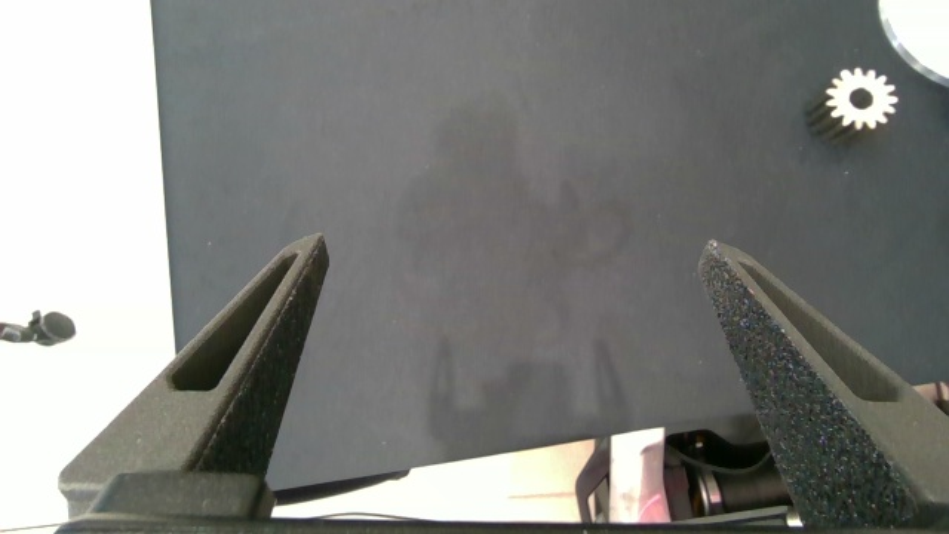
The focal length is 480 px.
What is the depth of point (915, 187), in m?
0.329
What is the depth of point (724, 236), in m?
0.337
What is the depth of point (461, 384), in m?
0.338
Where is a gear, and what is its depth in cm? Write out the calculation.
Location: (854, 106)
Endpoints: (840, 72), (858, 129)
Size in the image = √((858 − 840)² + (129 − 72)²) = 60 px
Physical size ≈ 4.1 cm
Distance = focal length × physical size / size in the image = 480 × 4.1 / 60 = 32.8 cm
